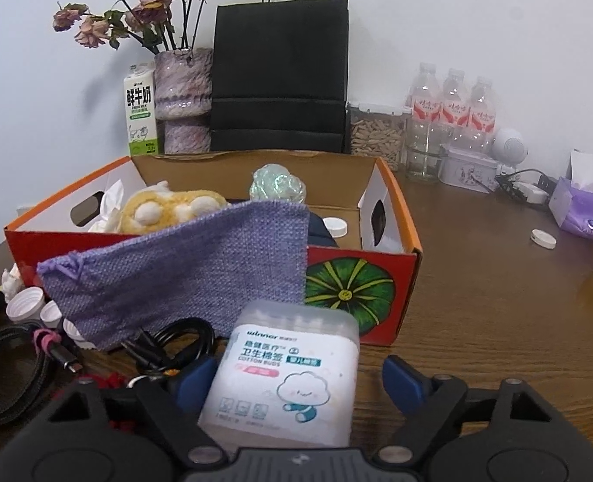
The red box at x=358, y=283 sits seventeen centimetres from the camera.
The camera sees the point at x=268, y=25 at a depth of fifty centimetres.
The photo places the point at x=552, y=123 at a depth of fifty-four centimetres.
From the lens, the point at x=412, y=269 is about seventeen centimetres away.
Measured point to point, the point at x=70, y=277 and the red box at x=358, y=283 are fifteen centimetres apart.
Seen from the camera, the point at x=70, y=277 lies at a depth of thirteen centimetres.
